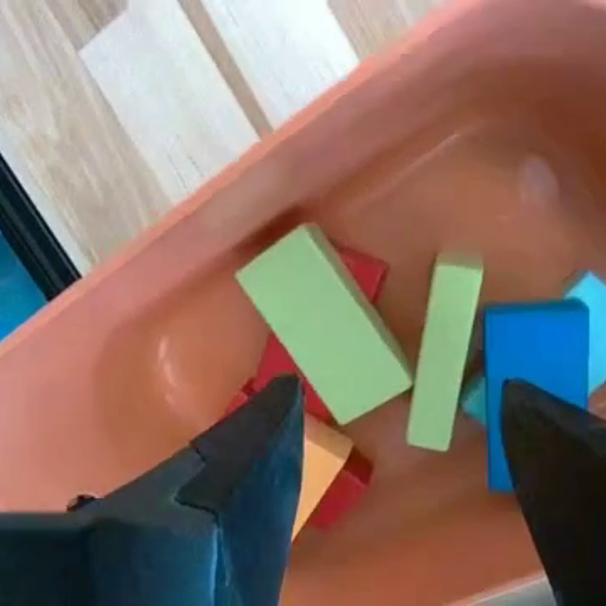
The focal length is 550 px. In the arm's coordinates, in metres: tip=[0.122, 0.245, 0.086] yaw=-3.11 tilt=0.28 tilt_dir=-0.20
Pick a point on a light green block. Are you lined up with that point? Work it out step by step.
Light green block: pixel (300, 287)
Spot straight below the gripper: (446, 307)
Offset right in the image ≈ -0.045 m
Offset up in the image ≈ 0.004 m
Image right, in the arm's axes = (cos(yaw), sin(yaw)) = (cos(-3.11), sin(-3.11)) = (-1.000, -0.032)
Image up, in the arm's axes = (-sin(yaw), cos(yaw)) = (0.032, -1.000)
Move = offset right × image right + offset up × image up = -0.045 × (-1.000, -0.032) + 0.004 × (0.032, -1.000) = (0.045, -0.003) m
Target = tip + move = (0.122, 0.245) + (0.045, -0.003) = (0.167, 0.242) m
Length of the move = √(0.045² + (-0.003)²) = 0.045 m
Lined up (within 0.02 m)? 0.045 ≥ 0.02, so no
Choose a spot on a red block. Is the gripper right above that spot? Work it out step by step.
Red block: pixel (349, 487)
Spot straight below the gripper: (446, 307)
Offset right in the image ≈ -0.031 m
Offset up in the image ≈ -0.071 m
Image right, in the arm's axes = (cos(yaw), sin(yaw)) = (cos(-3.11), sin(-3.11)) = (-1.000, -0.032)
Image up, in the arm's axes = (-sin(yaw), cos(yaw)) = (0.032, -1.000)
Move = offset right × image right + offset up × image up = -0.031 × (-1.000, -0.032) + (-0.071) × (0.032, -1.000) = (0.029, 0.072) m
Target = tip + move = (0.122, 0.245) + (0.029, 0.072) = (0.151, 0.317) m
Length of the move = √(0.029² + 0.072²) = 0.078 m
Lined up (within 0.02 m)? 0.078 ≥ 0.02, so no
